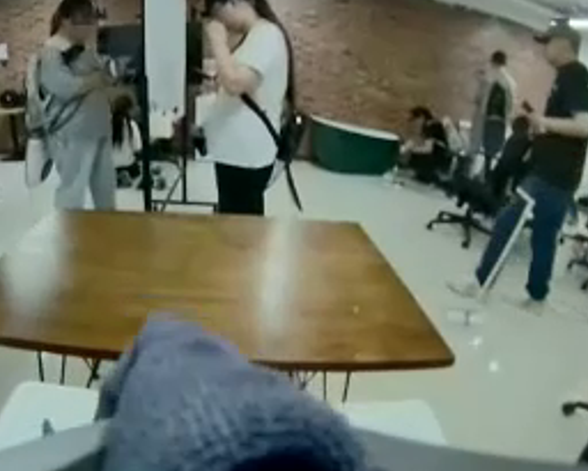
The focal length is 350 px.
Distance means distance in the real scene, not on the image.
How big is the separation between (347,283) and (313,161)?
13.188 ft

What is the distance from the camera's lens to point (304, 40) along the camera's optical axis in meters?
4.185

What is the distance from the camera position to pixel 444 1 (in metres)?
4.180

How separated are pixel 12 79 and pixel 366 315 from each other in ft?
16.829

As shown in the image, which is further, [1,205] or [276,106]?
[1,205]

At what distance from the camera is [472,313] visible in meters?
2.022

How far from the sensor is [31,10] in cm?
310.9

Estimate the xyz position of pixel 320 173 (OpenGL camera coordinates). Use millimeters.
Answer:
(331, 750, -4259)

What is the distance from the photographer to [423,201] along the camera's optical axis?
380.6 centimetres

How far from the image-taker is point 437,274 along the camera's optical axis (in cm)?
238.0

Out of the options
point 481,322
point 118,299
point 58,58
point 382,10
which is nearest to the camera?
point 118,299

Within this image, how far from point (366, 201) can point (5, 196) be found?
353.2cm

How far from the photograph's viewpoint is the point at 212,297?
2.186 ft

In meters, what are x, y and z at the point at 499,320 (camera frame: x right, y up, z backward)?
(1.231, -0.488, -1.997)

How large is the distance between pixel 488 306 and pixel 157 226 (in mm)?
2045

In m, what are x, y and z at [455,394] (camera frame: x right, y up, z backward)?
(0.729, -0.675, -1.449)

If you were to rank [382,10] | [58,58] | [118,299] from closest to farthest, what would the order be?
[118,299]
[58,58]
[382,10]

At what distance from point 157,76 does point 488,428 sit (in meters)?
2.019

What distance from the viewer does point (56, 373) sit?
1112 mm

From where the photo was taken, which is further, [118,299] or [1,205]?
[1,205]

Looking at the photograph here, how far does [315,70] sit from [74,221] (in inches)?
165.91

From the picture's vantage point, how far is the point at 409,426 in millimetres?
456

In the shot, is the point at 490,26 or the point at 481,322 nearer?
the point at 481,322
